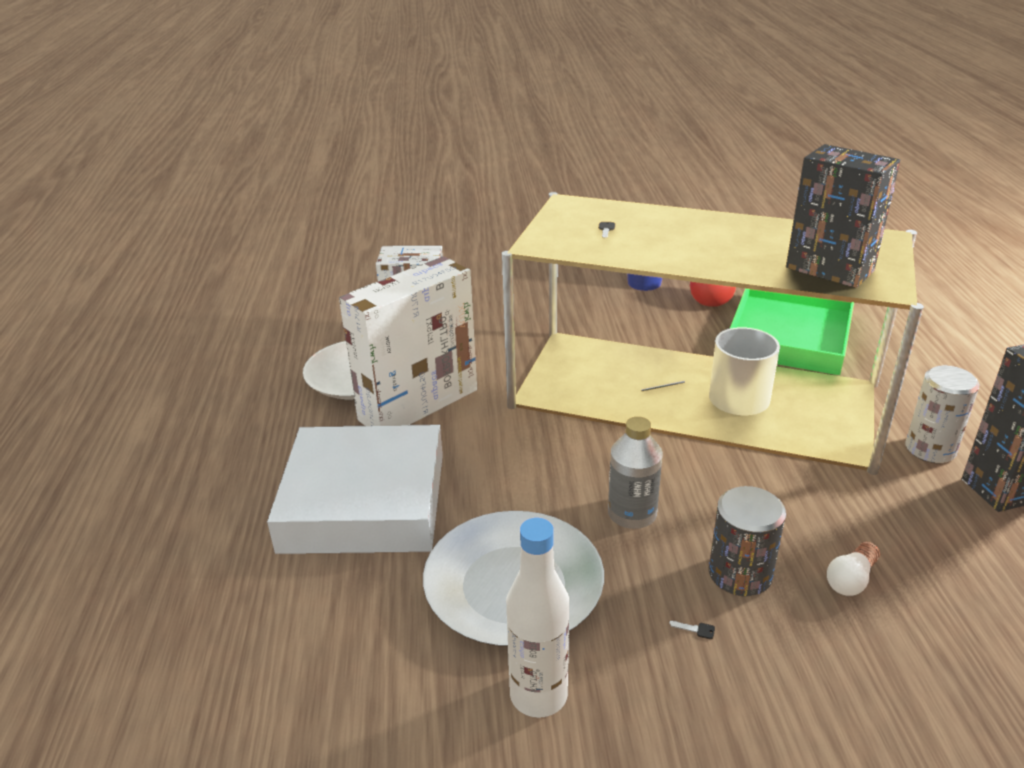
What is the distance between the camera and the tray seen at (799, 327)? 149.5 centimetres
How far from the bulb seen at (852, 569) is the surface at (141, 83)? 279.3 centimetres
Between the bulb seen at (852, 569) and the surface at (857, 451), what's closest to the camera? the bulb seen at (852, 569)
